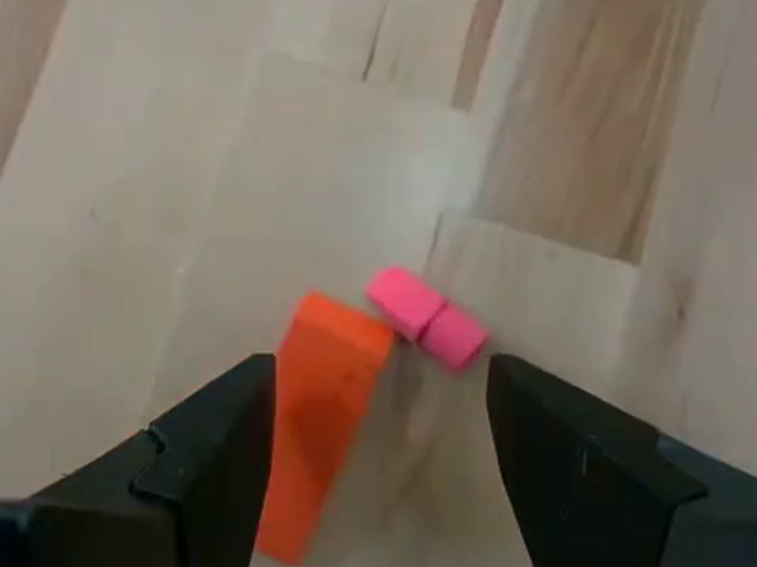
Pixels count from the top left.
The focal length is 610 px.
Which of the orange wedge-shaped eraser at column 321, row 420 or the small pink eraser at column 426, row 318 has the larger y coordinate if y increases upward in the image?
the small pink eraser
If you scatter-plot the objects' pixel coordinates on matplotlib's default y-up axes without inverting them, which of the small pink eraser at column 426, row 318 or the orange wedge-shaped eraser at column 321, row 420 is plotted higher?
the orange wedge-shaped eraser
